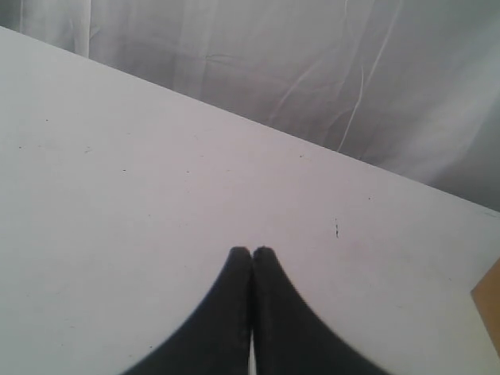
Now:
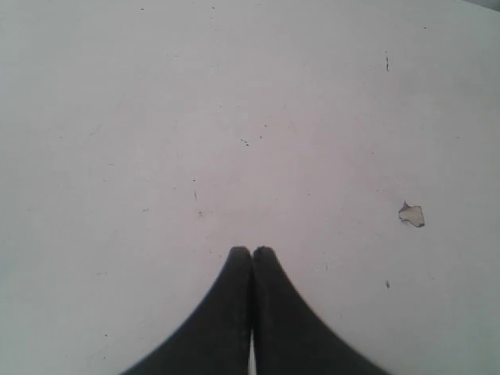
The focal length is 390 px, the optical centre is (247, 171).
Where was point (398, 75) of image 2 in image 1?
[346, 242]
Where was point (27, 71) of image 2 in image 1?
[6, 226]
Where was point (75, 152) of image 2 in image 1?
[37, 313]
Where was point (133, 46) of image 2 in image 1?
[110, 204]
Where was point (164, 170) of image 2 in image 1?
[123, 335]
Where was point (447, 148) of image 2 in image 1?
[391, 318]
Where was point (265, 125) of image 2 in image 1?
hidden
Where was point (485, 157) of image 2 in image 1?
[425, 329]
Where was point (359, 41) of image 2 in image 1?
[312, 208]
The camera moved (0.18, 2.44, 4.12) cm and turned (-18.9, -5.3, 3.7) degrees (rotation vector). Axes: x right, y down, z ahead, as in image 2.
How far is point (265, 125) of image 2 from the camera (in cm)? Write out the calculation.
Match in image 1: hidden, so can't triangulate
Depth by eye: about 34.2 cm
